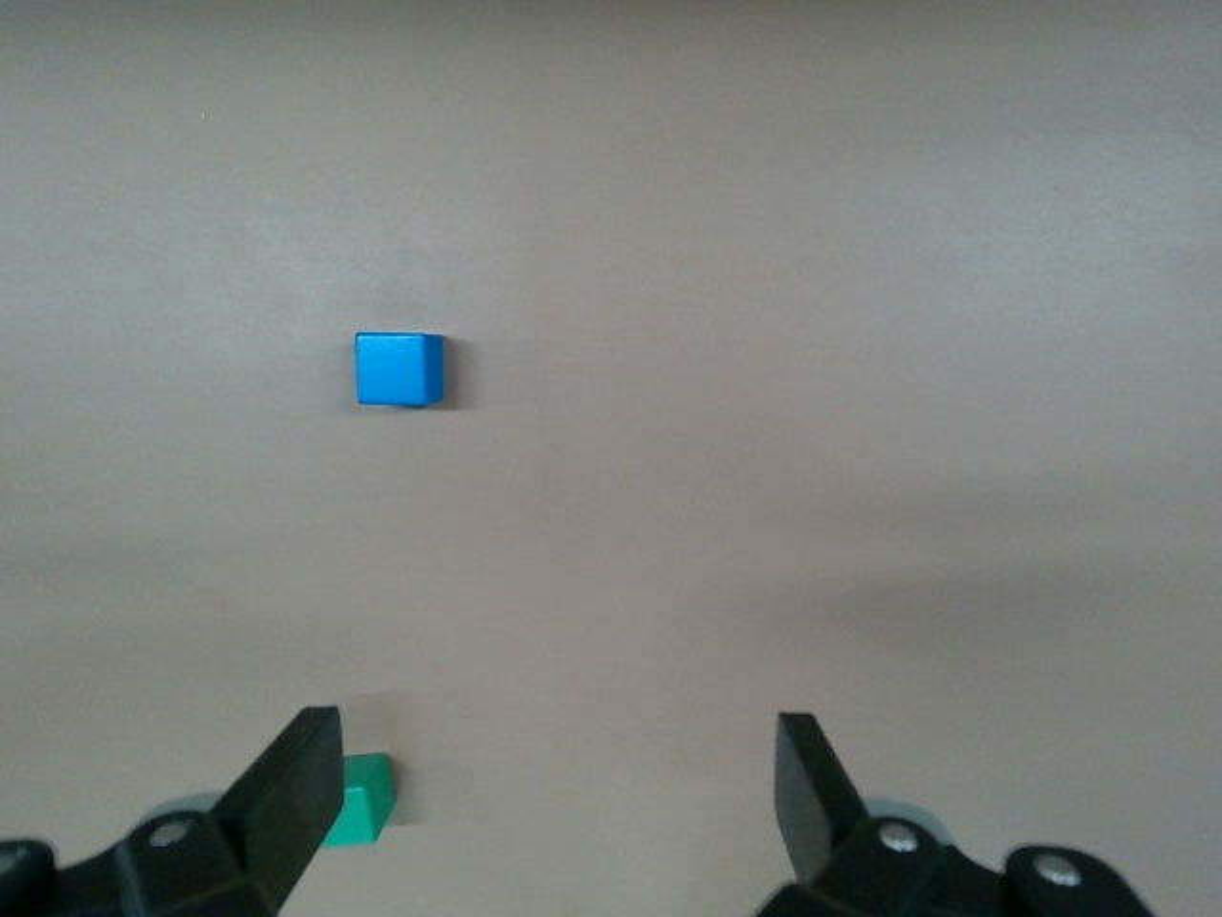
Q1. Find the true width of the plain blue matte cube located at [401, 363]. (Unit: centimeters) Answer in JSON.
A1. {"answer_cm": 6.2}

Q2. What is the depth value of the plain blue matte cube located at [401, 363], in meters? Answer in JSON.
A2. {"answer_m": 0.511}

